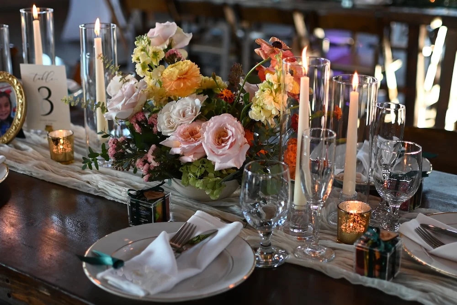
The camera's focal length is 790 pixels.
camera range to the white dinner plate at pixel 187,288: 1.20 meters
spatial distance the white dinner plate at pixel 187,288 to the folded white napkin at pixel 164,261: 0.06 meters
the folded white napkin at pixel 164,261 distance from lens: 1.23 meters
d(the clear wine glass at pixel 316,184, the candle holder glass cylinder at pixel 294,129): 0.17 meters
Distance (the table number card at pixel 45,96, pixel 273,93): 0.73 meters
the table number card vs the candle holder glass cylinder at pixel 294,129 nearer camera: The candle holder glass cylinder
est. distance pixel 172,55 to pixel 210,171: 0.26 meters
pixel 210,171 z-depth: 1.43 meters
